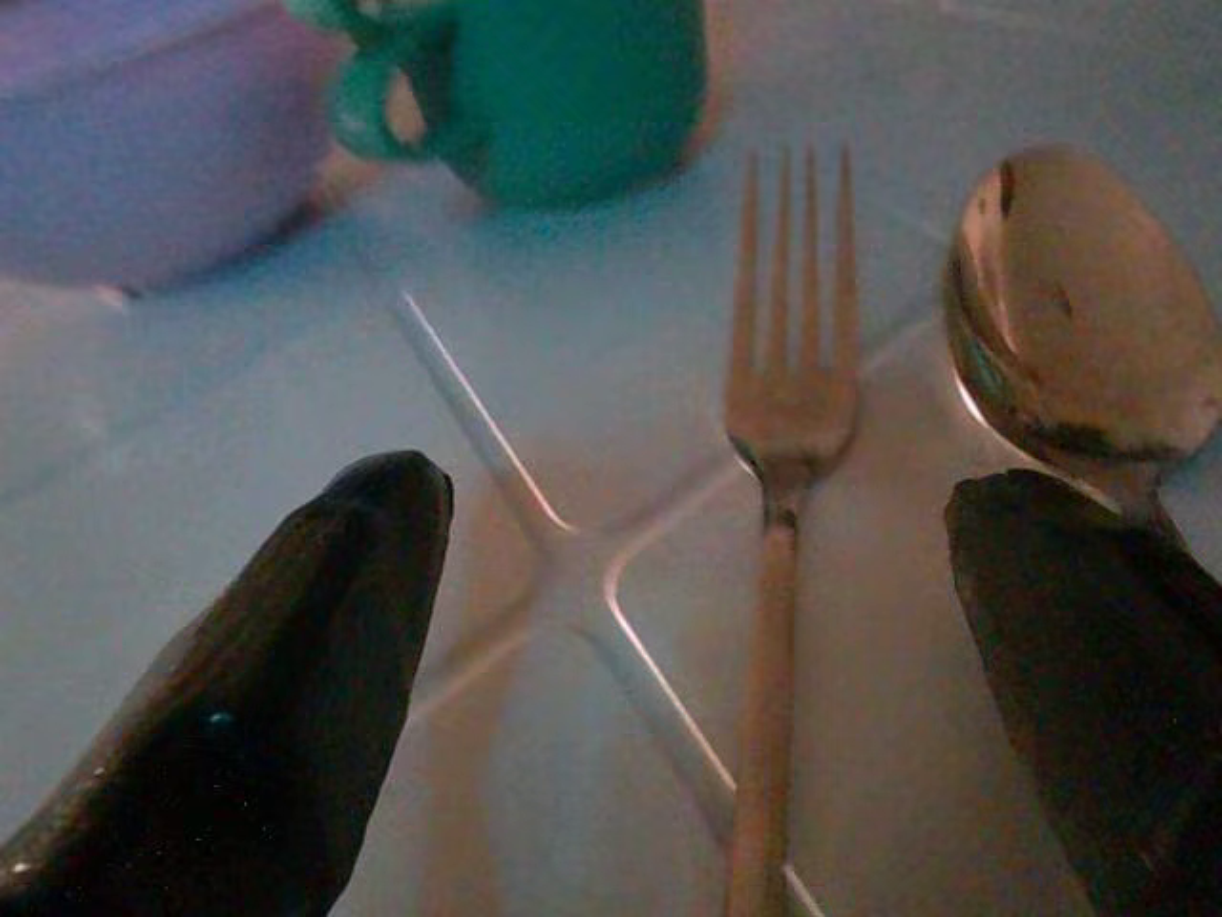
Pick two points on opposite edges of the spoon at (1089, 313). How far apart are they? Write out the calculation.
True size: about 3.9 cm
Endpoints: (980, 409), (1173, 241)
Apparent size = sqrt((1173 - 980)^2 + (409 - 241)^2) = 256 px
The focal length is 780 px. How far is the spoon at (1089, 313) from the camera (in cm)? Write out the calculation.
Depth = focal length * true size / apparent size = 780 * 3.9 / 256 = 11.9 cm
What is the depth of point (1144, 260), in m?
0.12
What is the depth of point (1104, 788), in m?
0.07
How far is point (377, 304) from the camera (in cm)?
18.2
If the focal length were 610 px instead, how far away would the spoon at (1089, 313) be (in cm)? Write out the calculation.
Depth = focal length * true size / apparent size = 610 * 3.9 / 256 = 9.3 cm
